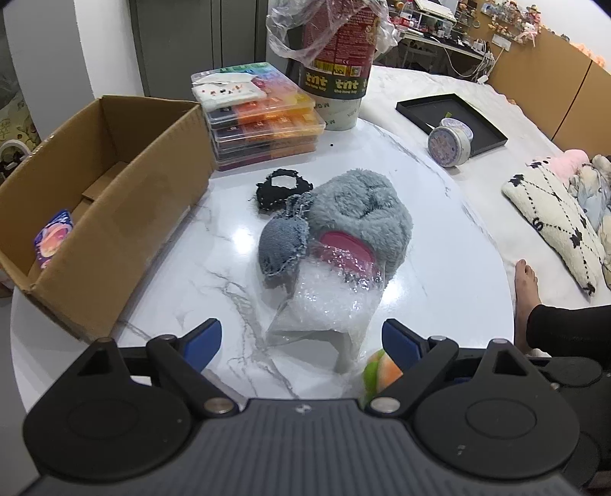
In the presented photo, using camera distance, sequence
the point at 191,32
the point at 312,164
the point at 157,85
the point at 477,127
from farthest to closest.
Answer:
1. the point at 157,85
2. the point at 191,32
3. the point at 477,127
4. the point at 312,164

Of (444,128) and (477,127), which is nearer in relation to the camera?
(444,128)

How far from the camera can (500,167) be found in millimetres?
858

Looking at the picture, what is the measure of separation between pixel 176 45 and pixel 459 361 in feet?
6.20

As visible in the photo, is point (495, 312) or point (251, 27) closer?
point (495, 312)

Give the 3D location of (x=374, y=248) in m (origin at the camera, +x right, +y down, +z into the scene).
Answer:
(0.051, -0.004, 0.196)

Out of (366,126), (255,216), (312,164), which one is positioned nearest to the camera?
(255,216)

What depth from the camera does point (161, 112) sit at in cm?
22.8

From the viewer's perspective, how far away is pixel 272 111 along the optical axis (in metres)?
0.29

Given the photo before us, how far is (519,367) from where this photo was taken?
0.212ft

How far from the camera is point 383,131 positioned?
0.40 meters

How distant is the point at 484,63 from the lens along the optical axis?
1.39m

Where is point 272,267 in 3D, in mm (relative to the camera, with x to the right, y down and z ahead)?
(-22, 10, 217)

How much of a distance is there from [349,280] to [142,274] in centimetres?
16.2

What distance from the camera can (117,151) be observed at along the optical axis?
28.8cm

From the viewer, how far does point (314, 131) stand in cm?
31.2

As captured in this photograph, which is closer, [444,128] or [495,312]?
[495,312]

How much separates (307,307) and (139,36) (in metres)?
1.82

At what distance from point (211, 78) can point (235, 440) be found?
0.41 meters

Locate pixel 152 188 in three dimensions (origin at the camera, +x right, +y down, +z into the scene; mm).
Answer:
(-112, -49, 188)

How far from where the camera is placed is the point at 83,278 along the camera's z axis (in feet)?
0.46

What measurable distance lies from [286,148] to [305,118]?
0.143ft

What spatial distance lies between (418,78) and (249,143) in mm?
1442
